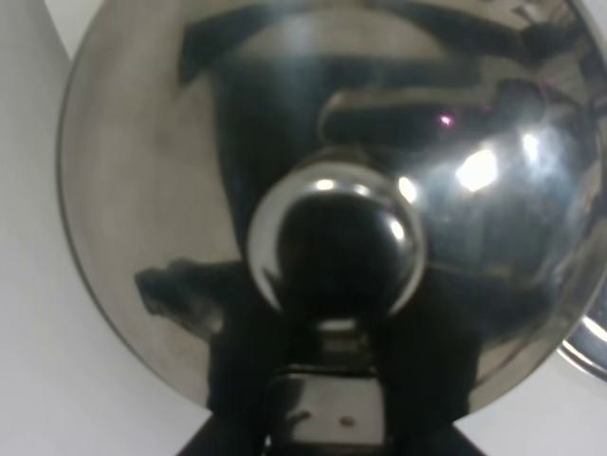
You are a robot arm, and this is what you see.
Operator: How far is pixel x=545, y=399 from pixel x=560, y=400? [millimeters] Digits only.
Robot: 6
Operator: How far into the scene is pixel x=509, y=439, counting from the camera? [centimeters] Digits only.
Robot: 26.3
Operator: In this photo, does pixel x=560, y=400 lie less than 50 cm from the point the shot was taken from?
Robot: Yes.
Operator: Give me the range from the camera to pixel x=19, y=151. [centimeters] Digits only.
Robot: 27.1
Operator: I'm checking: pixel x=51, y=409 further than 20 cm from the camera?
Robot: Yes.
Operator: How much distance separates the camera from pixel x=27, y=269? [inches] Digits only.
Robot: 10.9
